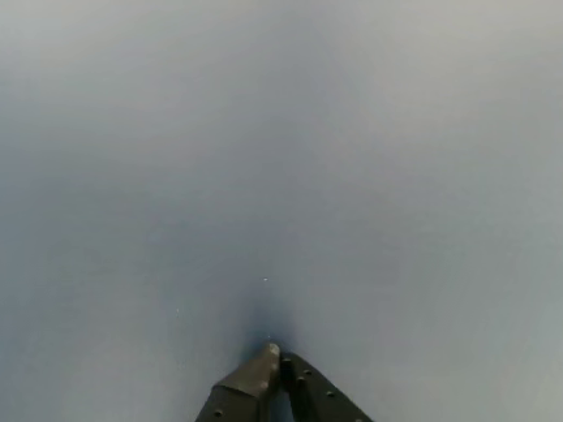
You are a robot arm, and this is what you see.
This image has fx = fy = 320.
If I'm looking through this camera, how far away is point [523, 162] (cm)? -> I'd estimate 15.3 centimeters.
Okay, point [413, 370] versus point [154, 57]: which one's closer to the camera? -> Point [413, 370], it seems.
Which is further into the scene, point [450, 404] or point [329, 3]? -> Farther: point [329, 3]
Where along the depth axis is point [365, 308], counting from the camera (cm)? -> 12.8 centimeters.
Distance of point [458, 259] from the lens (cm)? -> 13.8 centimeters, roughly.
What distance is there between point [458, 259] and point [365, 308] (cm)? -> It's about 4.1 centimeters.
